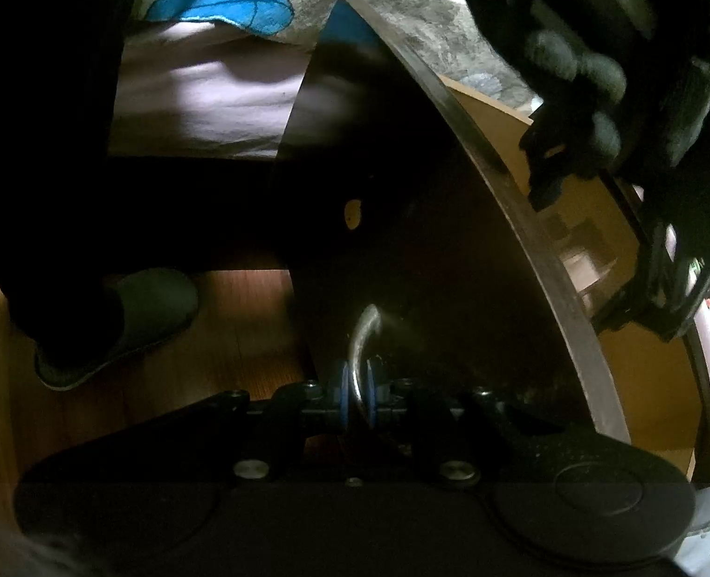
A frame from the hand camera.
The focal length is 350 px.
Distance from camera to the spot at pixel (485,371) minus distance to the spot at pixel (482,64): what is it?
-21.0 cm.

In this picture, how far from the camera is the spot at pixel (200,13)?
20.0 cm.

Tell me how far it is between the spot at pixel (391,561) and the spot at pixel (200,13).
34.3 cm.

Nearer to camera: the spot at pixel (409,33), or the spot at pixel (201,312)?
The spot at pixel (409,33).

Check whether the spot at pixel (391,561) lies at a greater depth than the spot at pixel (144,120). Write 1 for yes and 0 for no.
0

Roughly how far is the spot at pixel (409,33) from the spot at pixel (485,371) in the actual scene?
32.4 cm.

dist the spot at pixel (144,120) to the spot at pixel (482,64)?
36.4 cm.

